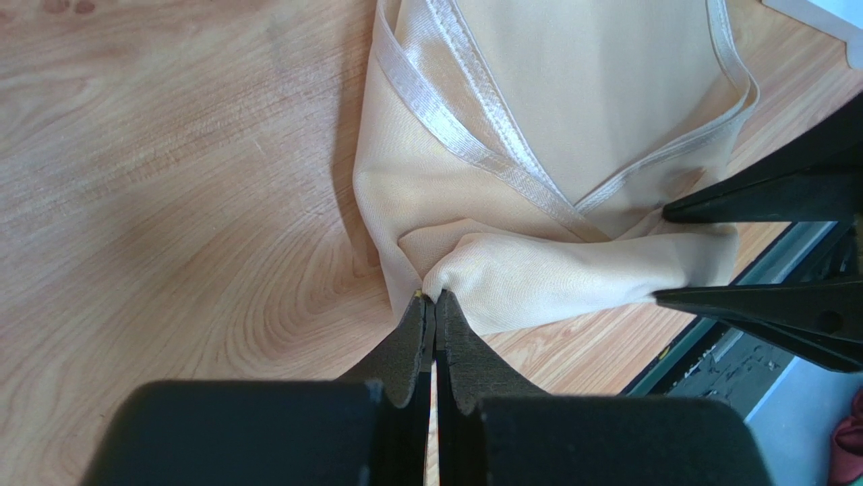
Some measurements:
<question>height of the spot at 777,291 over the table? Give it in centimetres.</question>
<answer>7.7 cm</answer>
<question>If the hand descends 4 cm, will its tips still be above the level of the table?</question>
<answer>no</answer>
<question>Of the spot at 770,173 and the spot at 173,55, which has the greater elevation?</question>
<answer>the spot at 770,173</answer>
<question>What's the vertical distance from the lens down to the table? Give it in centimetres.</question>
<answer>14.3 cm</answer>
